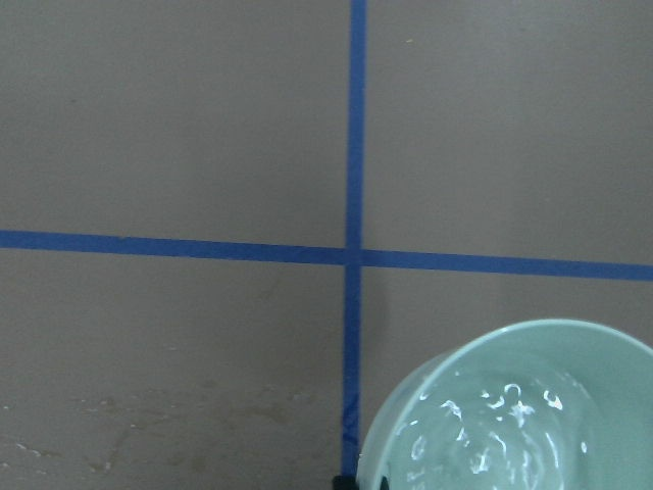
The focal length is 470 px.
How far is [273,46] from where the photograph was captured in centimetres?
28.6

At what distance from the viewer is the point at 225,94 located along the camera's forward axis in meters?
0.28

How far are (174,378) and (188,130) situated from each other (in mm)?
144

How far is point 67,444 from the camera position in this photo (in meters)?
0.26

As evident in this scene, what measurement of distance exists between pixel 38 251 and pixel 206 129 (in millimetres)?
118

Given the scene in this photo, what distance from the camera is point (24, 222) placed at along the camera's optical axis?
0.27 m

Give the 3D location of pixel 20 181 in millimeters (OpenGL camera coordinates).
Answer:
(-175, 38, -270)

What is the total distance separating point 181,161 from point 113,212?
48 millimetres

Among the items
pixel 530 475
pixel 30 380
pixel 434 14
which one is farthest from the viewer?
pixel 434 14

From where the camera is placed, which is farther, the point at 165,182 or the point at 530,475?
the point at 165,182

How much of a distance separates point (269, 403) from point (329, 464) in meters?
0.05

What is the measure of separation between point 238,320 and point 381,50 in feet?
0.61

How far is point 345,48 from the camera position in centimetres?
29.0

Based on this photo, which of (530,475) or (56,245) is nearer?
(530,475)

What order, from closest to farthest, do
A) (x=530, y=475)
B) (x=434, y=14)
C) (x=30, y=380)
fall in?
(x=530, y=475) → (x=30, y=380) → (x=434, y=14)

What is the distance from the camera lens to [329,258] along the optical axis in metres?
0.28

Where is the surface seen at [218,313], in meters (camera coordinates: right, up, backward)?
(-0.062, -0.039, -0.274)

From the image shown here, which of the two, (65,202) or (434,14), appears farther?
(434,14)

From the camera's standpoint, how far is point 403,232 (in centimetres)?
28.6

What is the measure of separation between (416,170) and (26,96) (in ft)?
0.77

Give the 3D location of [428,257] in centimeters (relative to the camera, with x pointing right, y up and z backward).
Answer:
(6.1, -0.6, -28.6)

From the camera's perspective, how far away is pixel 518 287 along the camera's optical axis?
289 mm

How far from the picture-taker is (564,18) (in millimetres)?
303
